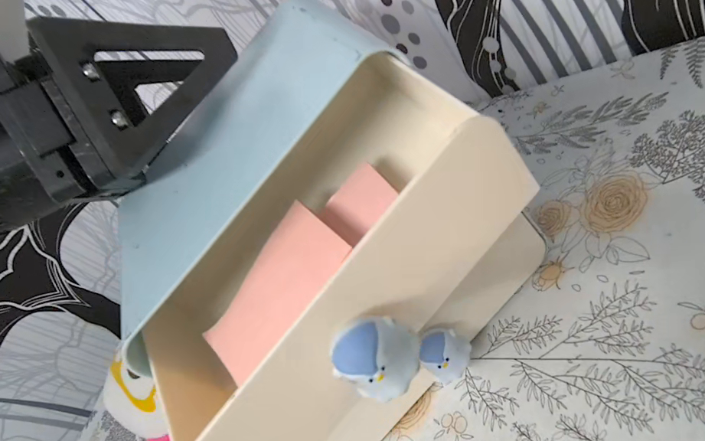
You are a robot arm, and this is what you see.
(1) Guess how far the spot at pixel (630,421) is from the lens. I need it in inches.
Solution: Approx. 8.7 inches.
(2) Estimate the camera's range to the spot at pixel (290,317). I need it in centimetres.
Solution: Approx. 24.4 centimetres.
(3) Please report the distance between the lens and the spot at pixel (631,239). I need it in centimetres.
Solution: Approx. 26.9 centimetres.
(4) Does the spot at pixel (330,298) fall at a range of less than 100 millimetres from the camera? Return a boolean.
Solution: False
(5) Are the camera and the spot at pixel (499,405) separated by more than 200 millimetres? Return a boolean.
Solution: True
